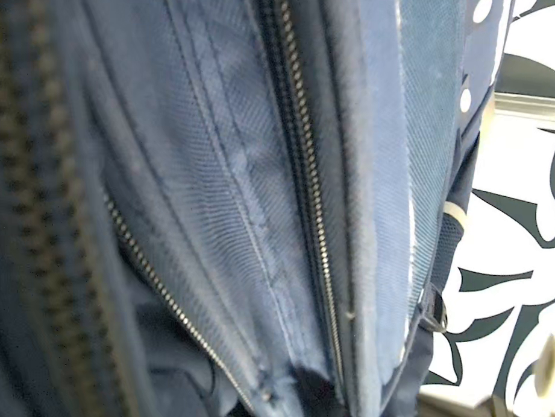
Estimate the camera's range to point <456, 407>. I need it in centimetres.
27.1 cm
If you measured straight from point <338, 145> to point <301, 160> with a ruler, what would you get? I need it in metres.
0.009 m
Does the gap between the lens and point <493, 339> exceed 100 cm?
no
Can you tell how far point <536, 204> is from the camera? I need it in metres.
0.821 m
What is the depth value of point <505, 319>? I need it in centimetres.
79.4 cm
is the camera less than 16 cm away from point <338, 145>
yes
